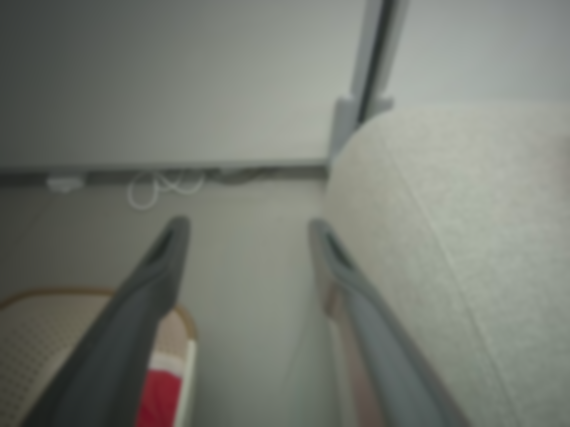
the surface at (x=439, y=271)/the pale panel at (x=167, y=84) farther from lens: pale panel at (x=167, y=84)
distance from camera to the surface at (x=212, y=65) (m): 0.572
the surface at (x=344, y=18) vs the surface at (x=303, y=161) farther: surface at (x=303, y=161)
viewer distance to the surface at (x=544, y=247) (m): 0.199
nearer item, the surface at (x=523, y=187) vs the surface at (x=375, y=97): surface at (x=523, y=187)
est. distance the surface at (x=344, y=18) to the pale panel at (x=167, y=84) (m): 0.357
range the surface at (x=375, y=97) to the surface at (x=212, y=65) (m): 0.342
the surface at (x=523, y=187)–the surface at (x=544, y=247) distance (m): 0.058
